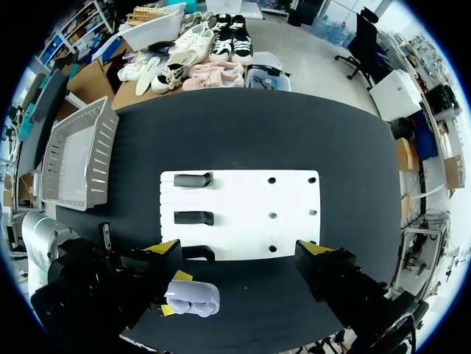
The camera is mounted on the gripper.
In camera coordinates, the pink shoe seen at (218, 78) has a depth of 0.467 metres.
